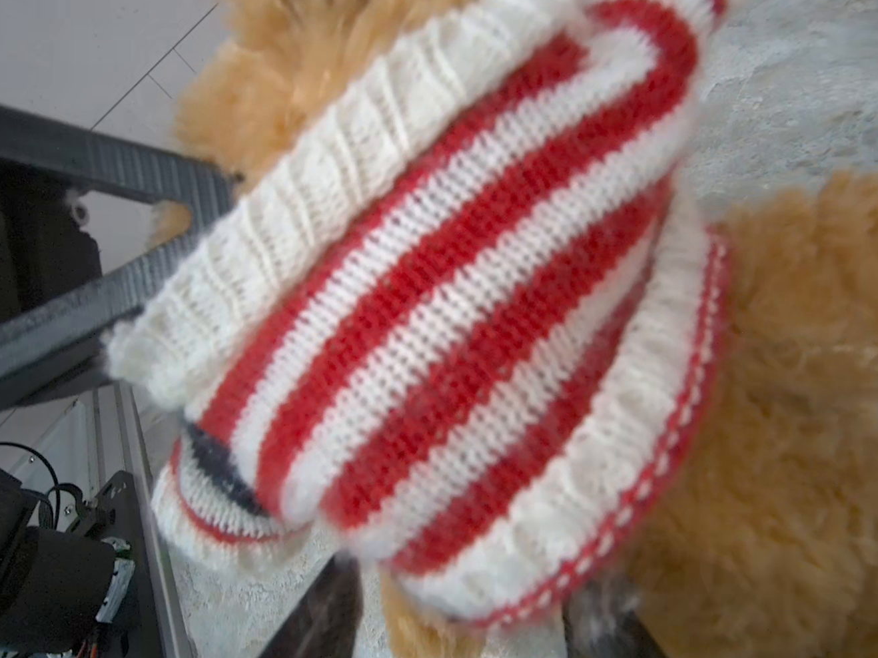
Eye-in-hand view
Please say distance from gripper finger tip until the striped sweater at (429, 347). The striped sweater at (429, 347) is 5.8 cm away.
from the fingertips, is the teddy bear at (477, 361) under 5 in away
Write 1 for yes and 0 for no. 1
